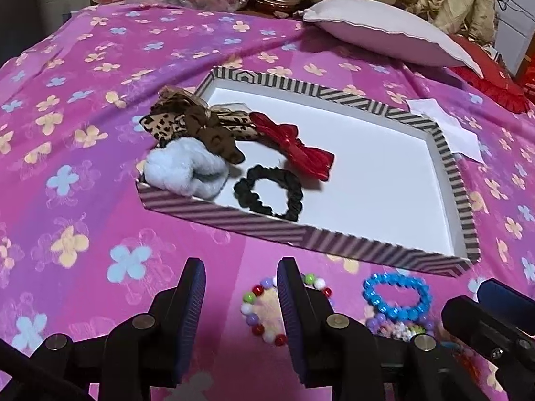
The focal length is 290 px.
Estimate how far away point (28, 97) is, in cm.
38.4
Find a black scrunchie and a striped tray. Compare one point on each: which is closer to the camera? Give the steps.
Black scrunchie: pixel (285, 179), depth ≈ 28.2 cm
Striped tray: pixel (227, 217), depth ≈ 24.0 cm
Comparison: 24.0 < 28.2
Answer: striped tray
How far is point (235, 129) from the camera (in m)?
0.320
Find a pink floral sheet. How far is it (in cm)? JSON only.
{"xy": [55, 244], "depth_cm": 22.9}
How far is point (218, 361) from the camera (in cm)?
18.6
